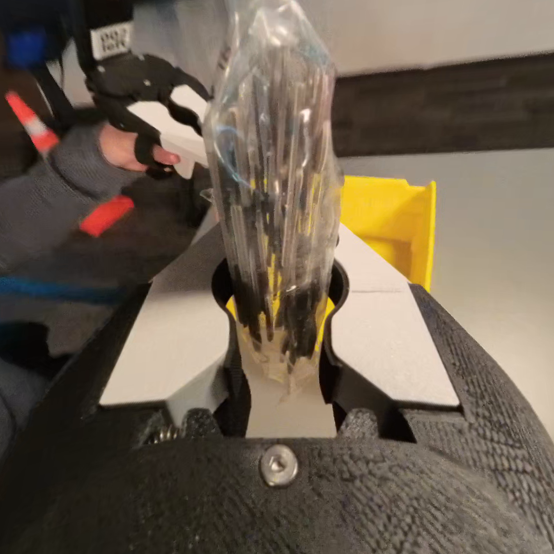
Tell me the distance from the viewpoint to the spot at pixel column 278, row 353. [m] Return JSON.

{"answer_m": 0.107}

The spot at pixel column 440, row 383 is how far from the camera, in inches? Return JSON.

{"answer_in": 2.7}

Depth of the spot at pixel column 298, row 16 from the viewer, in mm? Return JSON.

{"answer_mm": 58}

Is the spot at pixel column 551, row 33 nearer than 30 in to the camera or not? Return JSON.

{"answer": false}

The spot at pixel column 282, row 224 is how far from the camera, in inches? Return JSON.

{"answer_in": 2.9}

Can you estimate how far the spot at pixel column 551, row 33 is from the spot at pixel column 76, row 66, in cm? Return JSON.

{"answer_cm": 362.1}

